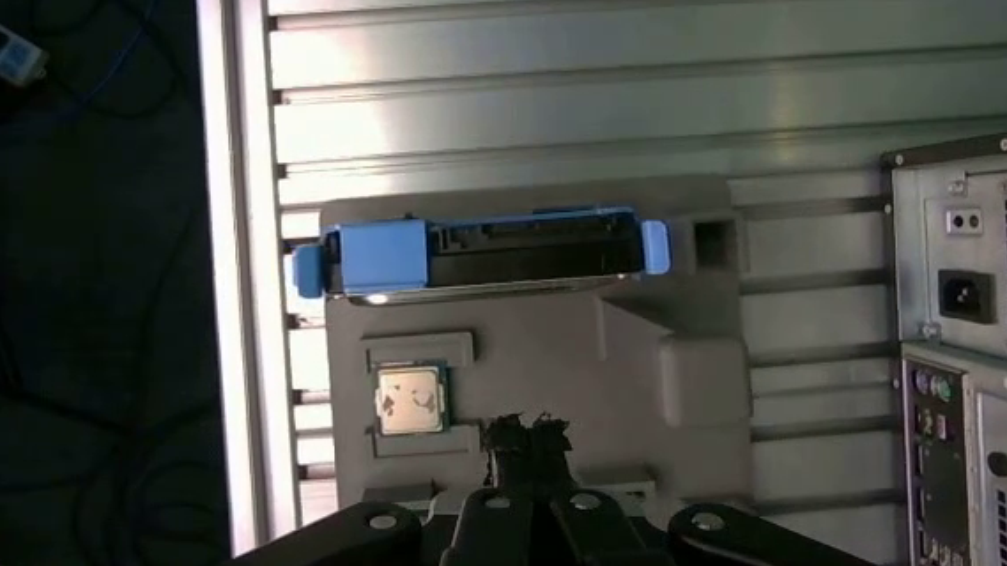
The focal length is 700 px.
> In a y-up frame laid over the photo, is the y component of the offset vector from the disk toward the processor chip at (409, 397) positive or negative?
negative
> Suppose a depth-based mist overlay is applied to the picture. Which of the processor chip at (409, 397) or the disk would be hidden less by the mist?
the disk
